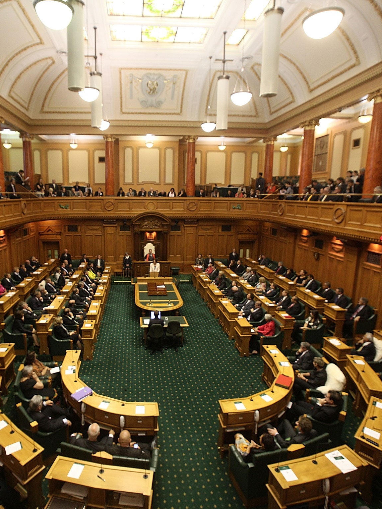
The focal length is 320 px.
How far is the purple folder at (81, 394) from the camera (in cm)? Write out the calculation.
Edges: (74, 399), (90, 388)
True size ≈ 37.3 cm
Size in the image = sqrt((90 - 74)^2 + (399 - 388)^2) = 19 px
Distance = focal length * true size / size in the image = 320 * 37.3 / 19 = 628.2 cm
